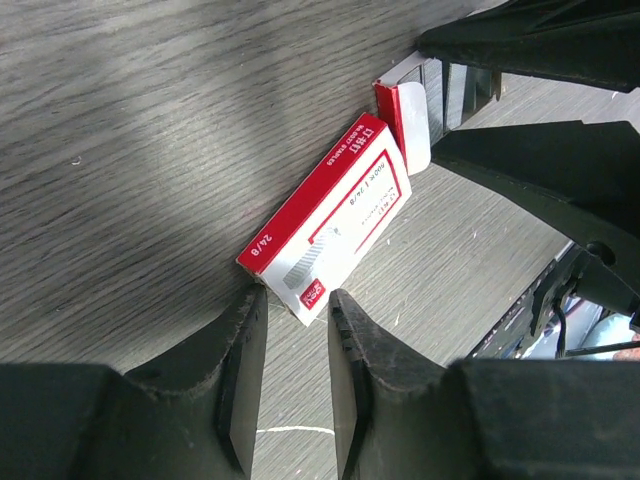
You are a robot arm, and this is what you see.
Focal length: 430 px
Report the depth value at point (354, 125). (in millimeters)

151 millimeters

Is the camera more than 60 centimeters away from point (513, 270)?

No

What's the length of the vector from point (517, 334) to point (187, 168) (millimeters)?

421 millimeters

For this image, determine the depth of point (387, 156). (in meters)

0.155 meters

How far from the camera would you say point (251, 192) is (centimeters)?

13.2 centimeters

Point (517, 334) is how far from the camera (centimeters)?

44.4 centimeters

